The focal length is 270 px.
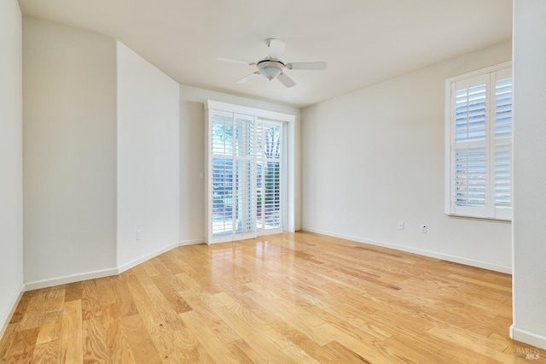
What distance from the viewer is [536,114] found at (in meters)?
1.73

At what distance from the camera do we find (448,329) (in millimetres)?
1917

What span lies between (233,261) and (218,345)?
1.86m

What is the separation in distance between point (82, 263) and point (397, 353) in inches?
119

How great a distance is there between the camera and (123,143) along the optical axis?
3.13 m

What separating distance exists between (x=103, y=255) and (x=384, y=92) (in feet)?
14.6

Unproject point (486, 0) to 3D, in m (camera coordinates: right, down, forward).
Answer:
(1.85, -1.57, 2.34)

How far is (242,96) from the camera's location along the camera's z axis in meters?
5.01

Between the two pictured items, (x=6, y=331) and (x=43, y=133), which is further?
(x=43, y=133)

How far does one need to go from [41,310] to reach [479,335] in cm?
332

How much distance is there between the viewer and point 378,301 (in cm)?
238

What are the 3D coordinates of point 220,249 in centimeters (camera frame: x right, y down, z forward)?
(-81, 105, 417)

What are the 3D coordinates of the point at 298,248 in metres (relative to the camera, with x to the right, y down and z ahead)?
(0.40, 1.05, 4.29)

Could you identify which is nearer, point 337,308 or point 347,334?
point 347,334

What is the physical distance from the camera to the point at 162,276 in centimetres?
300

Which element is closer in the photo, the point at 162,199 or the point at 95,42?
the point at 95,42

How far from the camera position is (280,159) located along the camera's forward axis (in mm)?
5629

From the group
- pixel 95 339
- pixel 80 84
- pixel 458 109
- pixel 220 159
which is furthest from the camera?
pixel 220 159

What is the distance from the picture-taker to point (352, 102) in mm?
4781

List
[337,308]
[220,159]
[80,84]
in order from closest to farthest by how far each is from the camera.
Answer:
[337,308]
[80,84]
[220,159]

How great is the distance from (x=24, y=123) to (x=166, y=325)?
2.31m

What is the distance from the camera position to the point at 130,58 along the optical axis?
3.24m

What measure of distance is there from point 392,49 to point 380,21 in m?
0.67
